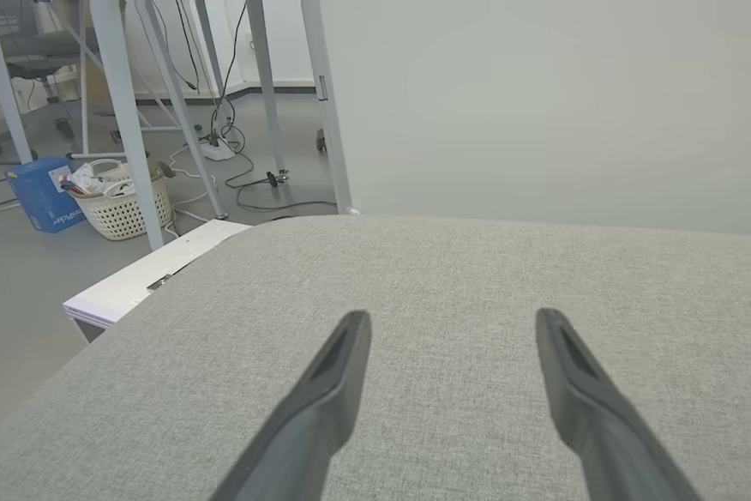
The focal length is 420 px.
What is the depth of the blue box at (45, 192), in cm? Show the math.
True size ≈ 21.4 cm
Endpoints: (35, 161), (58, 231)
Apparent size = √((58 - 35)² + (231 - 161)²) = 74 px
Depth = focal length · true size / apparent size = 420 · 21.4 / 74 = 121.5 cm
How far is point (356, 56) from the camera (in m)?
0.582
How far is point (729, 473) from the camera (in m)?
0.187
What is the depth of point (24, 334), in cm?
90.6
